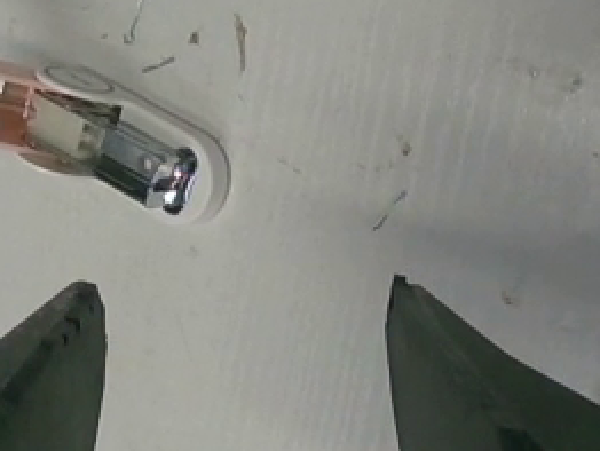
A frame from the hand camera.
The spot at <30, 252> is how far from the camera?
approximately 29.3 centimeters
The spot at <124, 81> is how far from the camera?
approximately 26.6 centimeters
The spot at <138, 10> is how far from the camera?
approximately 26.1 centimeters
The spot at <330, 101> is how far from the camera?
approximately 22.8 centimeters
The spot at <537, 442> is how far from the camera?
approximately 8.3 centimeters
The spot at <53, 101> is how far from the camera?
approximately 25.1 centimeters
